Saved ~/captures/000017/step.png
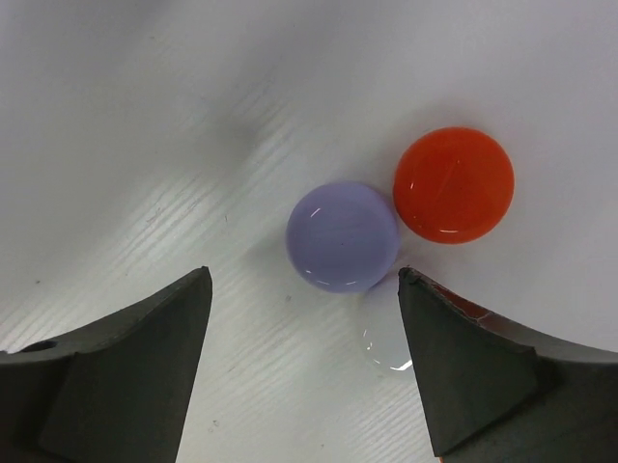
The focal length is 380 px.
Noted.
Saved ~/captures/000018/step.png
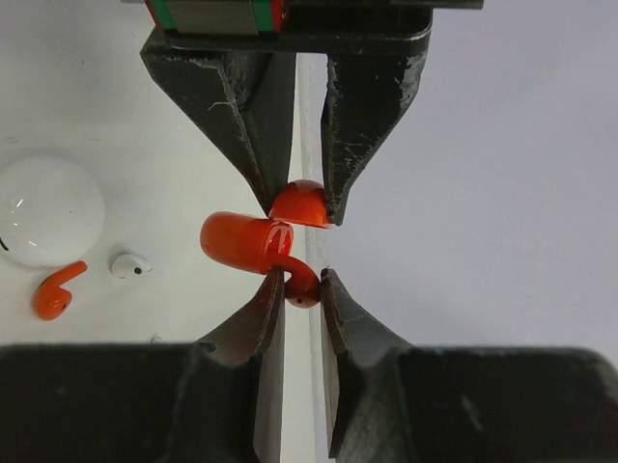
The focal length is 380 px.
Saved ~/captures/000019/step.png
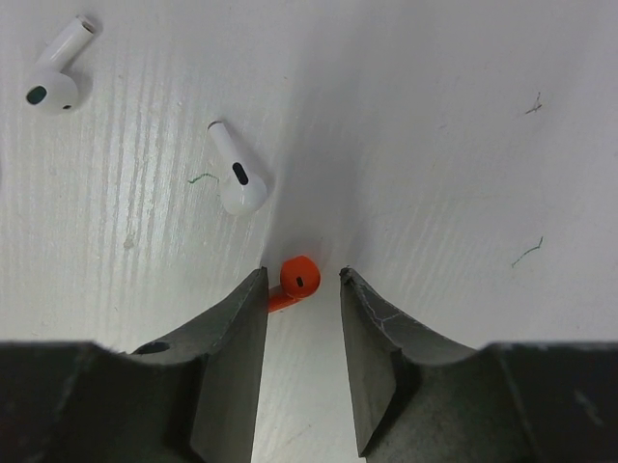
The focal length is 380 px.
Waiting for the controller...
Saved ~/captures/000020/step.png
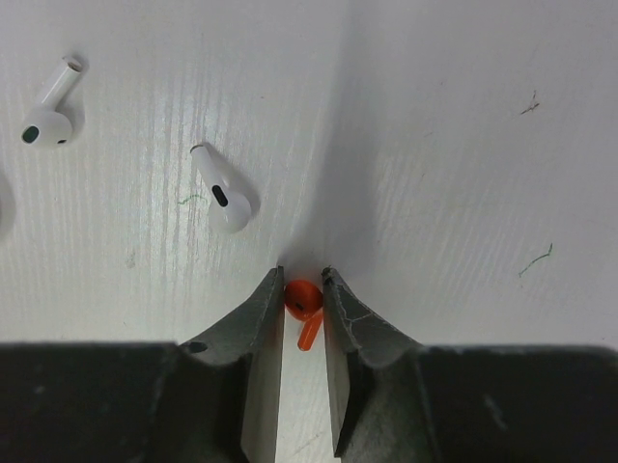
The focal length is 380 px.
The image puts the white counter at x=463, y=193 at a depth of 13.9 cm.
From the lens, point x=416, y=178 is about 13.7 cm away.
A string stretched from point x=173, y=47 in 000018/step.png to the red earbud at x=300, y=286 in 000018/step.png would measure 8.4 cm.
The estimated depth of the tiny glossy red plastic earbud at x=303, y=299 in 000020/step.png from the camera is 14.8 cm.
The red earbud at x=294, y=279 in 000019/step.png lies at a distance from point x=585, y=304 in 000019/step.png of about 13.5 cm.
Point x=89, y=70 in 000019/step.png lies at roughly 12.2 cm from the camera.
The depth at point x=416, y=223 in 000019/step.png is 15.0 cm.
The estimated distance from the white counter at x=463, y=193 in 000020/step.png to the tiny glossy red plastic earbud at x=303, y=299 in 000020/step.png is 7.3 cm.
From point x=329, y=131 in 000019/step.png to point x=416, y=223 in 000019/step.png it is 5.0 cm.
